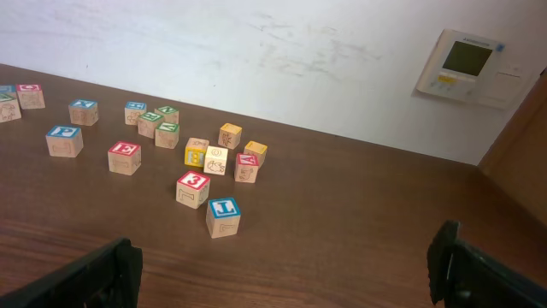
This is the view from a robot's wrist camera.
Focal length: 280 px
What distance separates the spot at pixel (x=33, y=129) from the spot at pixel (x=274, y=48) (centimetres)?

42.3 centimetres

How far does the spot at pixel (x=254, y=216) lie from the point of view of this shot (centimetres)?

35.4 centimetres

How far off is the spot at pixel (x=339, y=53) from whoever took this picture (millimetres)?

554 millimetres

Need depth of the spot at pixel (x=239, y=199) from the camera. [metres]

0.375 metres

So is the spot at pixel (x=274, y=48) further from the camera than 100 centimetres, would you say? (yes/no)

no

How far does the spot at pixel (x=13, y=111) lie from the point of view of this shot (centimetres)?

41.0 centimetres

